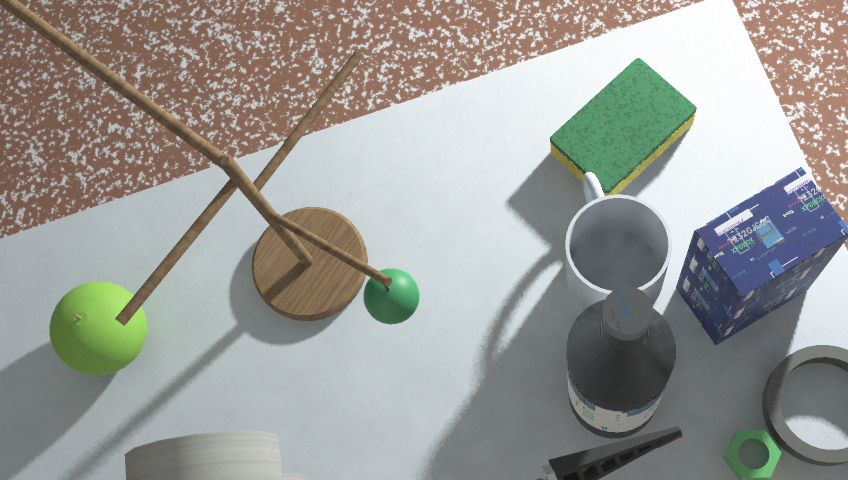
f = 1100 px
1. More than 2 metres between the camera and the mug at x=615, y=246? Reply YES or NO.
NO
2. More than 0.9 metres between the camera and point x=478, y=37? Reply YES or NO.
YES
3. More than 0.4 metres between the camera and the ball at x=392, y=299? Reply YES or NO.
YES
4. More than 1 metre between the camera and the box at x=759, y=255? Reply YES or NO.
NO
